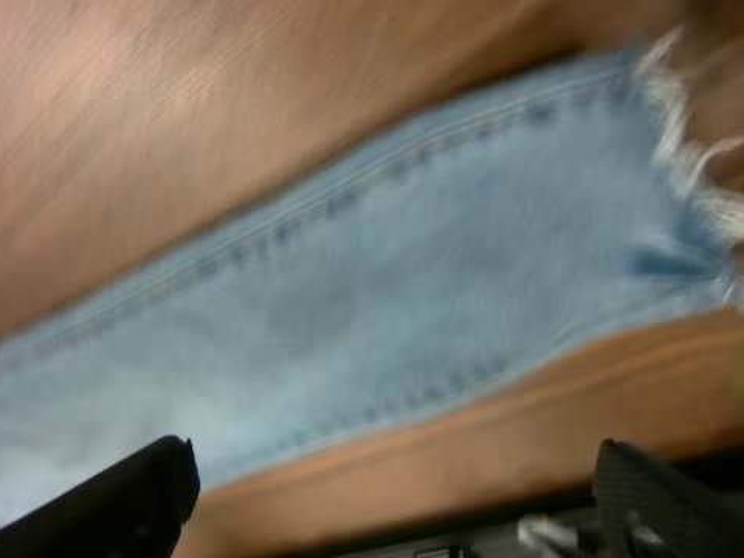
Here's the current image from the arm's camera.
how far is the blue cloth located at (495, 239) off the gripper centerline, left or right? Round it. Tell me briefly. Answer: Looks like 4 centimetres right.
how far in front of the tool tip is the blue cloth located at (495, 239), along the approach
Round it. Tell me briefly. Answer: About 13 centimetres.
